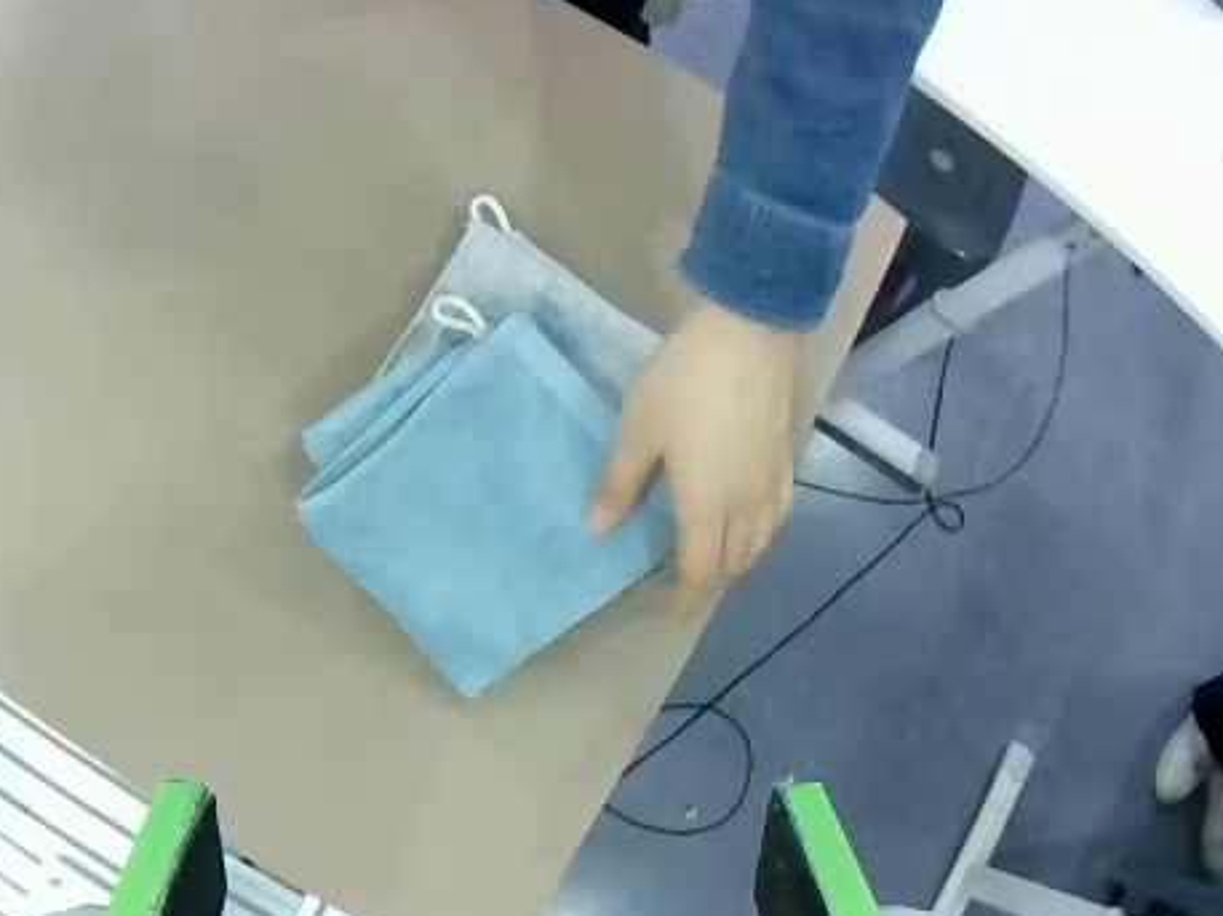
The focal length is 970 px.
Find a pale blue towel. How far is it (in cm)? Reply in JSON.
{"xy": [449, 492], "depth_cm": 53.0}
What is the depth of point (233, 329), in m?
0.574
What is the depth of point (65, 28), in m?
0.584
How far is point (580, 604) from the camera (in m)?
0.537
